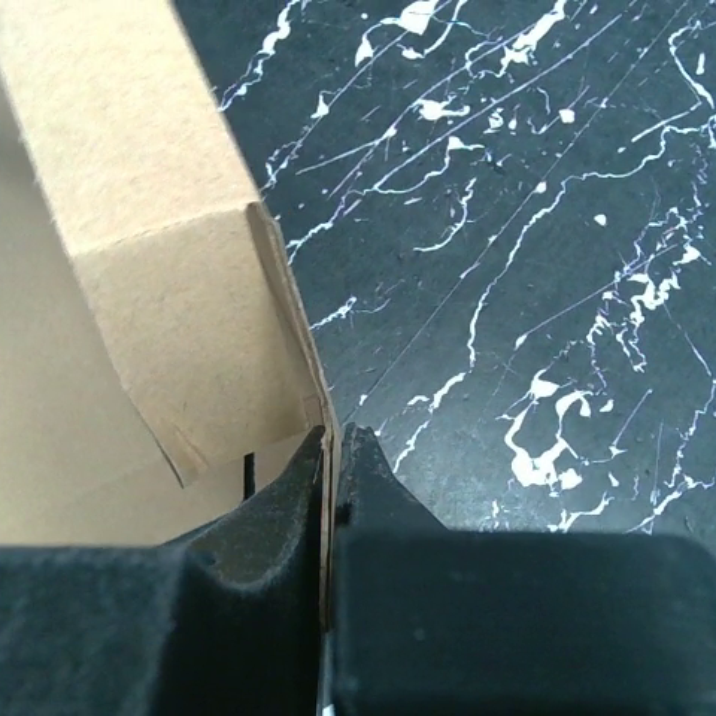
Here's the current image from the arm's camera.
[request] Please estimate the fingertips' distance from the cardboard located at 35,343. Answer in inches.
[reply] roughly 6.0 inches
